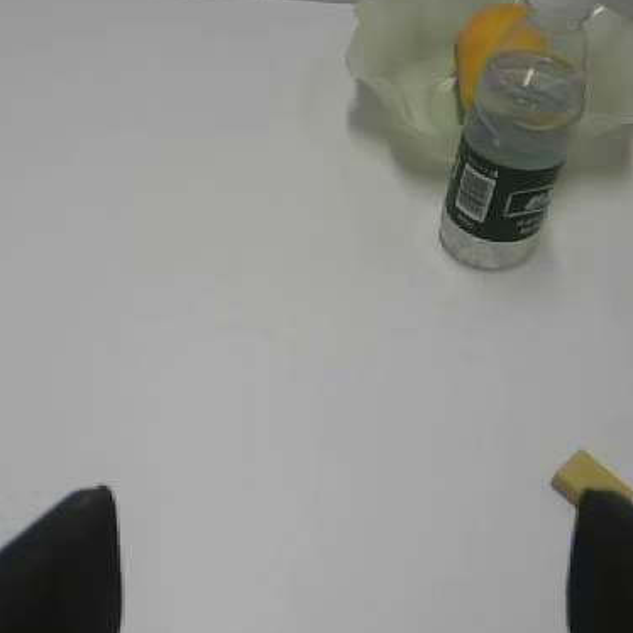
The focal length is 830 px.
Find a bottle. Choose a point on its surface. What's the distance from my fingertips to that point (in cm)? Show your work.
Where the fingertips would meet: pixel (342, 572), depth ≈ 12.0 cm
Bottle: pixel (523, 110), depth ≈ 41.4 cm
Ahead = object depth - fingertip depth = 41.4 - 12.0 = 29.4 cm
Right of the fingertips ≈ 9.7 cm
Down from the fingertips ≈ -14.2 cm
Total distance = √(ahead² + right² + down²) = √(29.4² + 9.7² + (-14.2)²) = 34.1 cm
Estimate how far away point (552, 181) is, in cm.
45.0
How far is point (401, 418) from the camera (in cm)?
41.5
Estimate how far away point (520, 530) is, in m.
0.378
